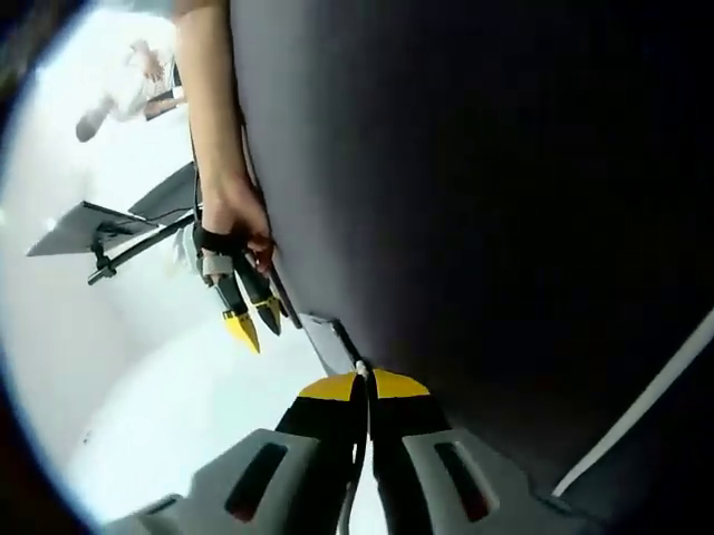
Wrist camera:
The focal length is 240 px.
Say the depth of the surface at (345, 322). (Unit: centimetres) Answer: 18.1 centimetres.
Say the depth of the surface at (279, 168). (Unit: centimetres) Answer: 15.9 centimetres.
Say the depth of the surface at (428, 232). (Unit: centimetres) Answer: 6.3 centimetres.
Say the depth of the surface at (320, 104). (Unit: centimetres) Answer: 7.6 centimetres.
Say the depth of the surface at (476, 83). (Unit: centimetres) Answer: 3.0 centimetres.
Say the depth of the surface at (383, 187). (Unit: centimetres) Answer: 7.1 centimetres.
